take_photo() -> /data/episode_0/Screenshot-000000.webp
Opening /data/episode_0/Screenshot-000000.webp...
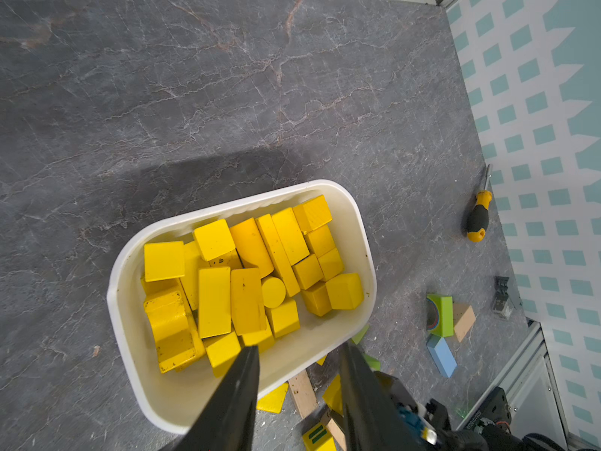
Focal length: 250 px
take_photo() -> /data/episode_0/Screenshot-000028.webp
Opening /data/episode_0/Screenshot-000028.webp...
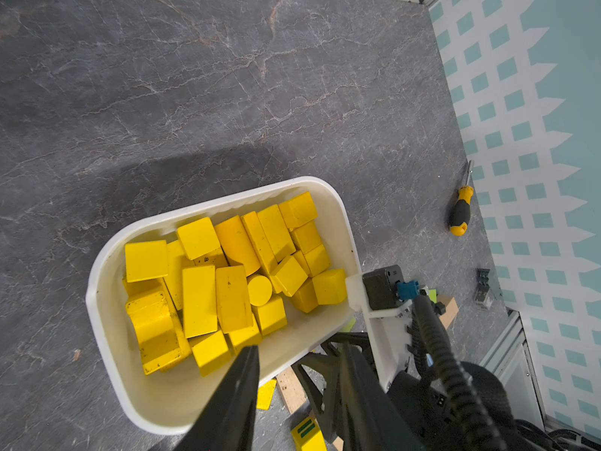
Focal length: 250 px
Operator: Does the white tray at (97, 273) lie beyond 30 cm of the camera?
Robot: Nope.
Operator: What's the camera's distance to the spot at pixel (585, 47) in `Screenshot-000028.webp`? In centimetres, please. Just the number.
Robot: 42
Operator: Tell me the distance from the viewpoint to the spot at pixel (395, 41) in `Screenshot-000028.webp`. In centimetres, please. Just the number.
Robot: 47
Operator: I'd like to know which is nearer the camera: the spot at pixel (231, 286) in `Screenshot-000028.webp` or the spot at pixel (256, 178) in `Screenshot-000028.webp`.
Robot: spot at pixel (231, 286) in `Screenshot-000028.webp`
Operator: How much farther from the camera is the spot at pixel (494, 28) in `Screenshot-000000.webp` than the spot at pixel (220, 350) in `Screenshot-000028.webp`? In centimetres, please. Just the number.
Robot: 26
